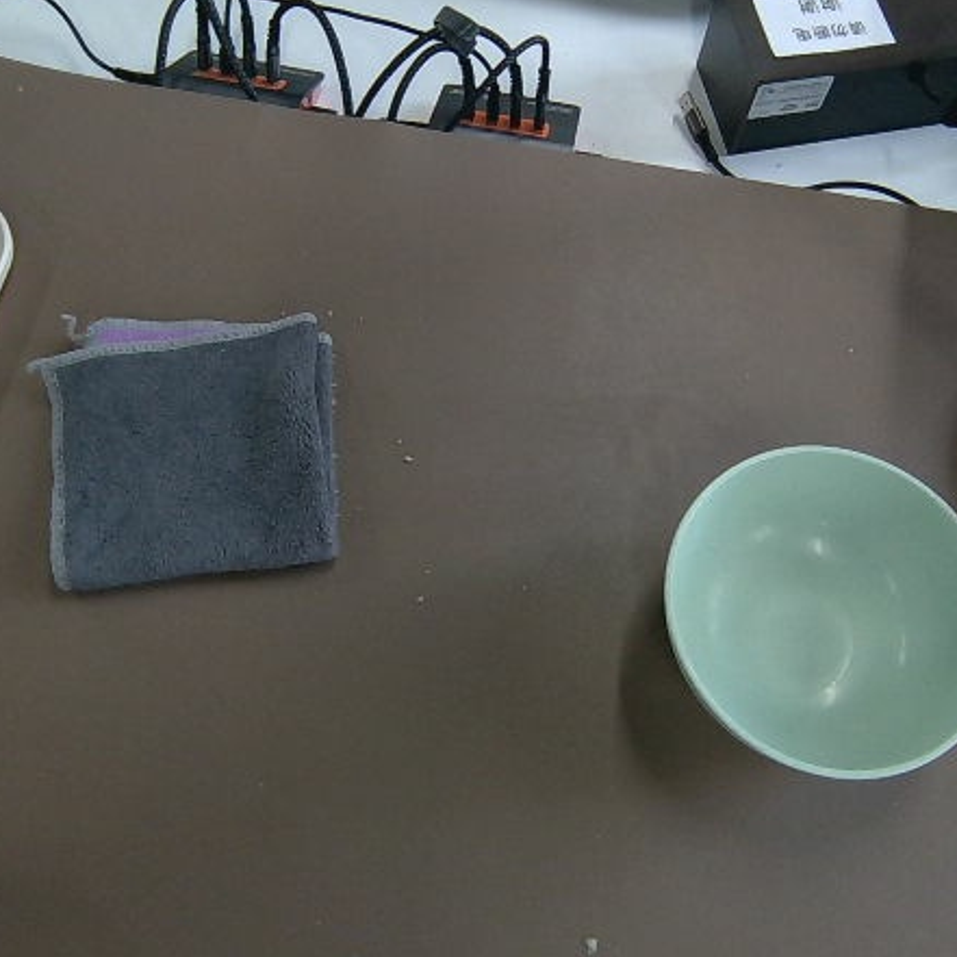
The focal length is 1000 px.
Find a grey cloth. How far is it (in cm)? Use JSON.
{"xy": [194, 467], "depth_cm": 45.4}
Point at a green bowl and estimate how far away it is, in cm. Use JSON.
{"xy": [832, 593], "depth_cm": 44.2}
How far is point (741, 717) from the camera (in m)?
0.395
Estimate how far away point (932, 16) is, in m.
0.639
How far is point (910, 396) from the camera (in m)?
0.496
